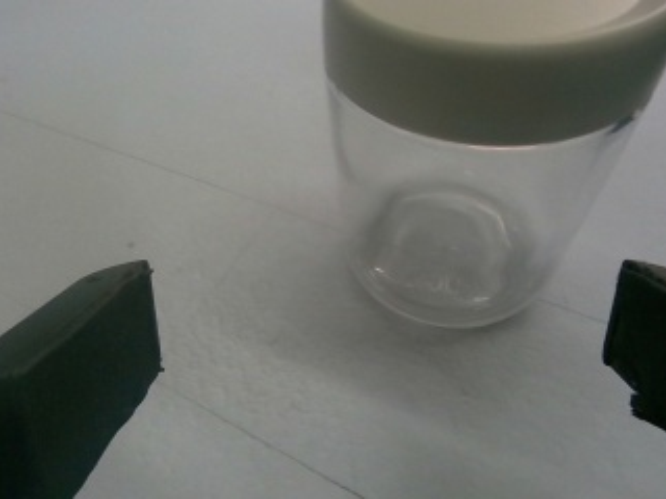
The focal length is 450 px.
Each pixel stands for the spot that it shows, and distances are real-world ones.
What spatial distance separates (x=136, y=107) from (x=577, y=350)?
269 millimetres

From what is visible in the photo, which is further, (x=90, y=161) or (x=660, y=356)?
(x=90, y=161)

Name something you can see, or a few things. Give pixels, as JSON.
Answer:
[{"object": "jar", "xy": [479, 188]}]

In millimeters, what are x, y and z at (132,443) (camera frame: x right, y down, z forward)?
(-69, 67, 155)

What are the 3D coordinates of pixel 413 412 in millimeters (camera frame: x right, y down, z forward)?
(27, 56, 153)

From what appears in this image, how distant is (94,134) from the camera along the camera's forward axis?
0.264 metres

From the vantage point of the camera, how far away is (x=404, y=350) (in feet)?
0.548

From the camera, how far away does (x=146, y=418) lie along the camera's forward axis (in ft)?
0.523

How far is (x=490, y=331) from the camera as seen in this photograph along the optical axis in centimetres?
16.9

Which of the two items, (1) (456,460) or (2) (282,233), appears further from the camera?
(2) (282,233)

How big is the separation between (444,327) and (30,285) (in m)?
0.178

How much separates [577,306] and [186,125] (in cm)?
22.1

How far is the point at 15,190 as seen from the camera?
238mm

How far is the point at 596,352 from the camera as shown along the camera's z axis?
16.0cm

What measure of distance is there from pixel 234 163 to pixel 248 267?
6.9 cm

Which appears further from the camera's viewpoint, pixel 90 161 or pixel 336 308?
pixel 90 161

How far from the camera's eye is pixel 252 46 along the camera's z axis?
1.017 ft

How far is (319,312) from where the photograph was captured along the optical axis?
180mm
